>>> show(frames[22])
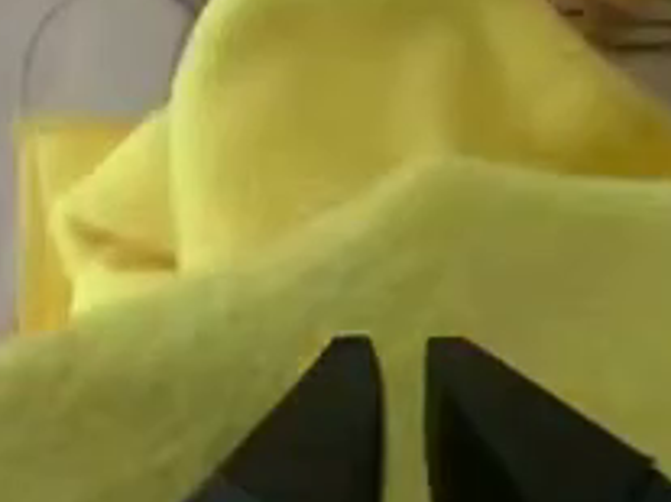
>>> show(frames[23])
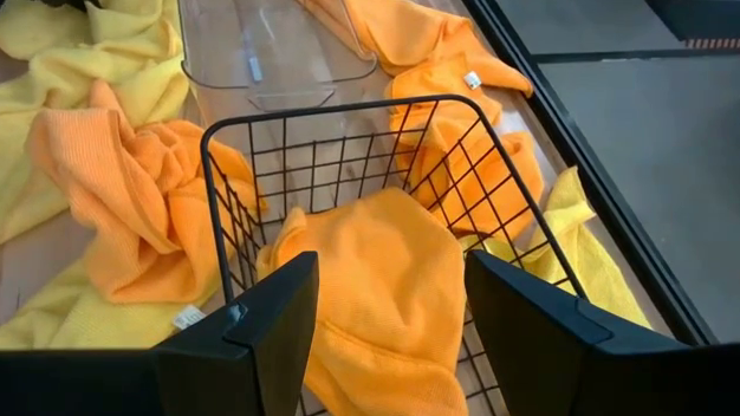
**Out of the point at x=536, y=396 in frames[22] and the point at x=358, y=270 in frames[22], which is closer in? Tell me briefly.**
The point at x=536, y=396 in frames[22], I think.

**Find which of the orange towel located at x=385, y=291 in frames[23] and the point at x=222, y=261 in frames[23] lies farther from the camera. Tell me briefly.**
The farther one is the orange towel located at x=385, y=291 in frames[23].

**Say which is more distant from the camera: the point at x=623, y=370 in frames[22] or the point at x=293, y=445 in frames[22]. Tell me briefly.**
The point at x=623, y=370 in frames[22] is further.

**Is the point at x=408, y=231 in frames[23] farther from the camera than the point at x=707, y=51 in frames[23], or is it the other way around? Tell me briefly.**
The point at x=707, y=51 in frames[23] sits farther back.

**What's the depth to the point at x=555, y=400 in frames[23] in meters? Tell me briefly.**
0.069 m from the camera.

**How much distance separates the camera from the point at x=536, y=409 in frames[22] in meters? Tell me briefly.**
Somewhere near 0.087 m.

